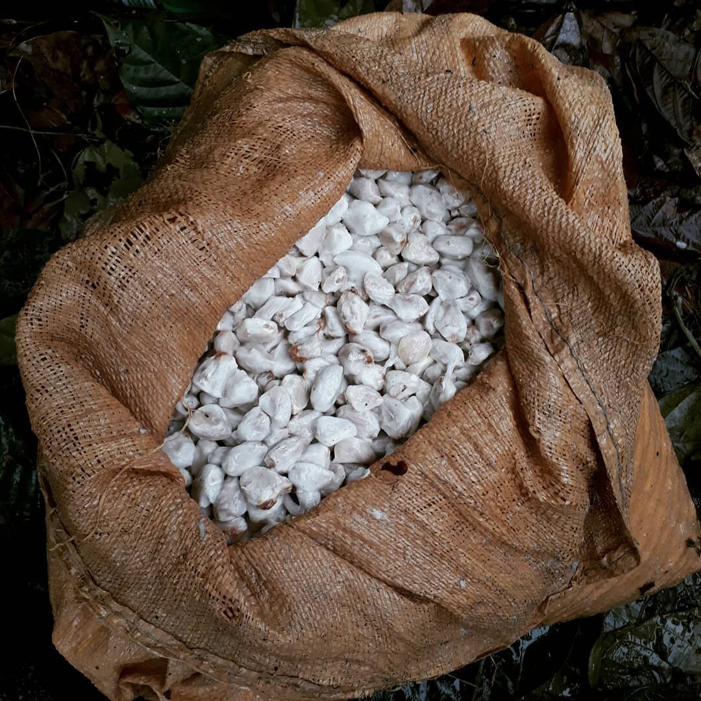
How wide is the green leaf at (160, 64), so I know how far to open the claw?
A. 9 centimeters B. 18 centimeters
A. 9 centimeters
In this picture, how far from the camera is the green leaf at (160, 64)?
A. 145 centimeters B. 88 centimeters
B. 88 centimeters
